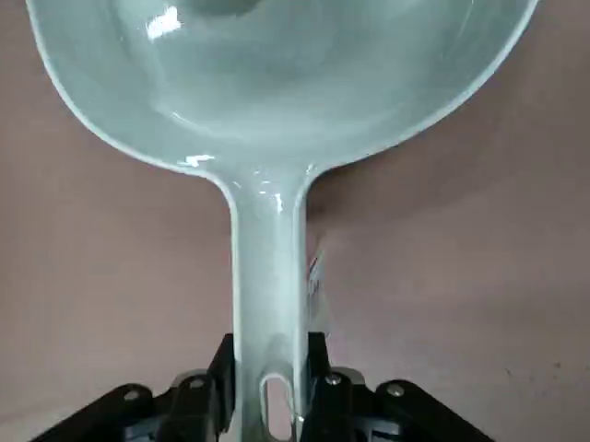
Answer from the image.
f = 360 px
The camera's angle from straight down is 16 deg.
